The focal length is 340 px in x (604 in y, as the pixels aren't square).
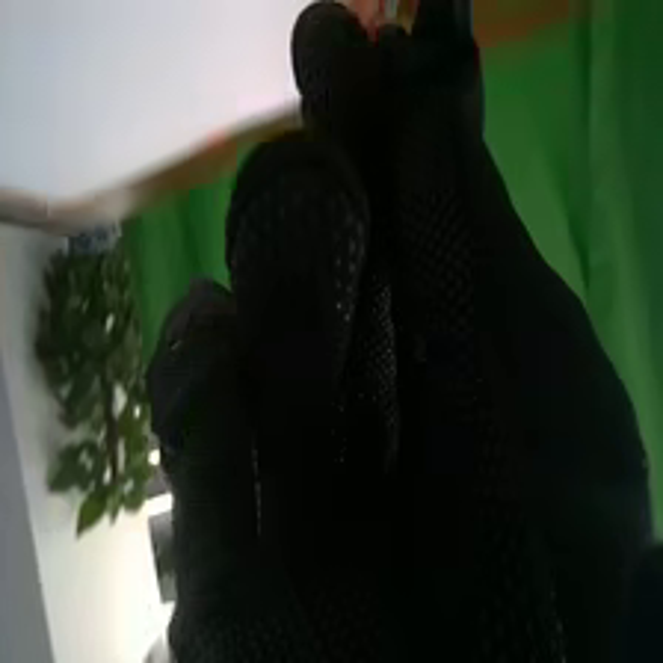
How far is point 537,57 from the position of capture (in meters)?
1.11

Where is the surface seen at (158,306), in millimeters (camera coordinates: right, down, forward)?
(-693, -51, 1307)

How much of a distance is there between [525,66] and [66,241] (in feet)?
9.35

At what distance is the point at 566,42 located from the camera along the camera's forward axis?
1.10 m

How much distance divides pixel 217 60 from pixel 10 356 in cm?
265.1

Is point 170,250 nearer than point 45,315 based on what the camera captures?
Yes

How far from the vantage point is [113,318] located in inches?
92.25

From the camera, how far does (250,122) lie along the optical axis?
319mm

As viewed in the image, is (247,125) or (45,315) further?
(45,315)

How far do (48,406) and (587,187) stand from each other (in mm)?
3088

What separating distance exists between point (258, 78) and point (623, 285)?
4.496ft

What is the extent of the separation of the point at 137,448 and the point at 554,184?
2951 mm

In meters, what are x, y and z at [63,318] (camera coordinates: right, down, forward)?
(-1.880, -0.044, 2.297)

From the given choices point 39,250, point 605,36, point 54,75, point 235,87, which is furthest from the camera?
point 39,250

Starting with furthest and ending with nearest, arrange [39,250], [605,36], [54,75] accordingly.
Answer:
[39,250] > [605,36] > [54,75]

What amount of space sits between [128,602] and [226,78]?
3308 millimetres

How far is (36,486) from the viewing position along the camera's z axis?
2.14 metres

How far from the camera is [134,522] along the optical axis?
113.88 inches

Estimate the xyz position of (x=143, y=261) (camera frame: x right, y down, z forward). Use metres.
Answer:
(-0.745, -0.148, 1.295)

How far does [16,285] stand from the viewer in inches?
83.16

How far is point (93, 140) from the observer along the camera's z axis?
0.26 meters

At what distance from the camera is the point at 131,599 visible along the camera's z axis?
2792 mm

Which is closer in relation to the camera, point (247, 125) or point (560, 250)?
point (247, 125)
